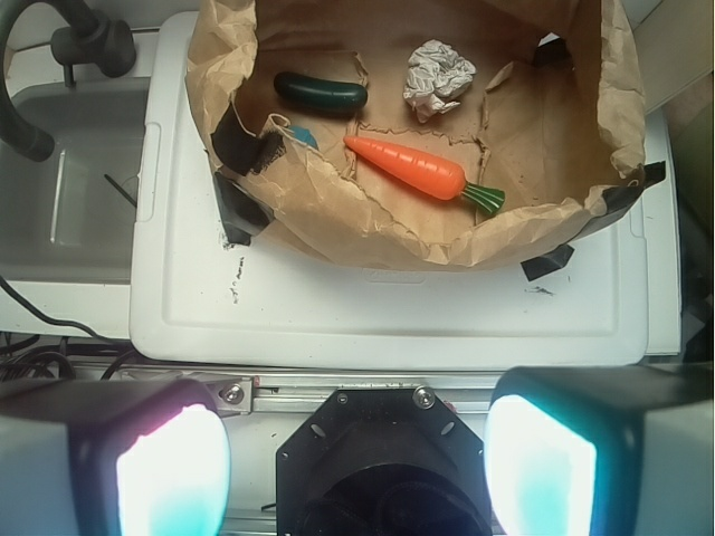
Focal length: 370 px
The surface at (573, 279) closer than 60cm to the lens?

Yes.

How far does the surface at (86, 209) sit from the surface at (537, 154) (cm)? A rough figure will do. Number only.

41

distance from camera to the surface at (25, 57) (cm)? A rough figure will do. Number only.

32

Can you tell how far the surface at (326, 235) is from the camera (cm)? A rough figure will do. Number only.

18

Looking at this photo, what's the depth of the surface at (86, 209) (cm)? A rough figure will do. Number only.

35

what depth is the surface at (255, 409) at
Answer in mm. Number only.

275

